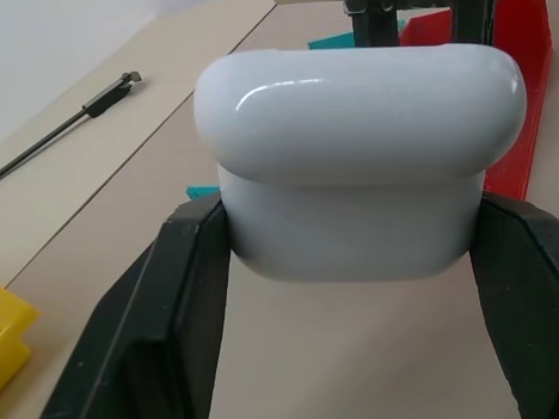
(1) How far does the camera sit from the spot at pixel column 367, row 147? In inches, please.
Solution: 2.7 in.
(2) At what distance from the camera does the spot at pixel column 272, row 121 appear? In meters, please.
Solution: 0.070 m.
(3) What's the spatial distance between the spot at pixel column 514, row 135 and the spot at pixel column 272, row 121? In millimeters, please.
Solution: 37 mm.
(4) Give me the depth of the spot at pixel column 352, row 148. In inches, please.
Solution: 2.8 in.
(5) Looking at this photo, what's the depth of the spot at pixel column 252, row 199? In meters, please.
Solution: 0.086 m.
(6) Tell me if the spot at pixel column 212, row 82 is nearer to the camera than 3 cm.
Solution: No.
